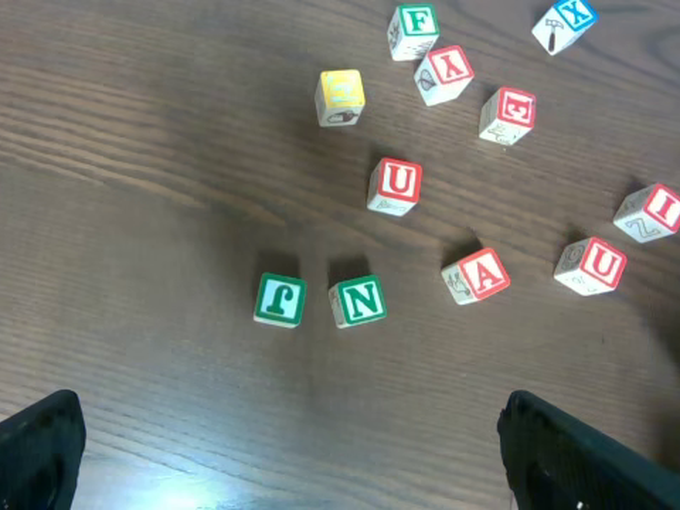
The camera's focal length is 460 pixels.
Suppose the picture is shown in a mirror. Does the block near (591, 262) then appear on the left?
Answer: yes
After rotating the photo 90 degrees clockwise, is the yellow-topped cube near (339, 98) higher or lower than the block near (591, 262)?
Answer: higher
Reading the picture as a north-up map, is the block near (591, 262) further south than the yellow-topped cube near (339, 98)?
Answer: yes
